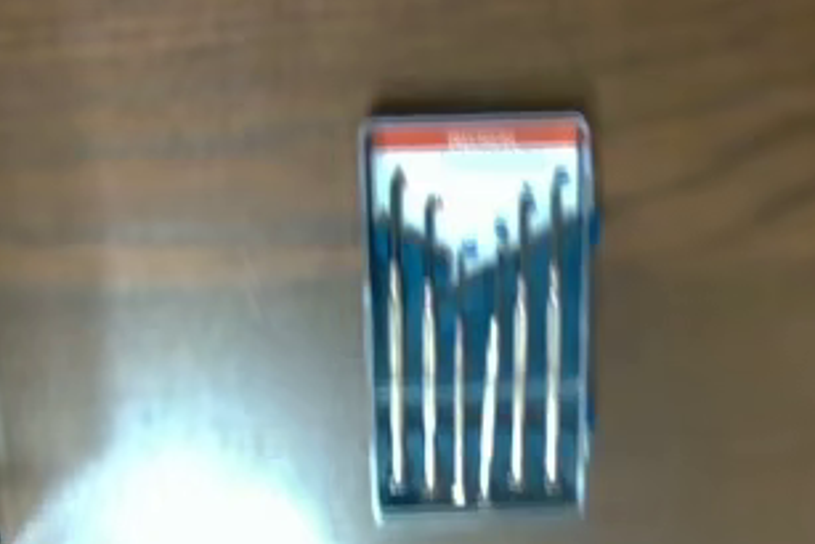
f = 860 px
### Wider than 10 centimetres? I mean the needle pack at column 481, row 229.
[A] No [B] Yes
[A]

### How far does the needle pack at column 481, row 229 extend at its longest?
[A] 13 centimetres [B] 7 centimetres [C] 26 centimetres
[A]

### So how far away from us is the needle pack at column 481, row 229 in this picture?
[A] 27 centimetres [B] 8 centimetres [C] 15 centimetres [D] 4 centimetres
[A]

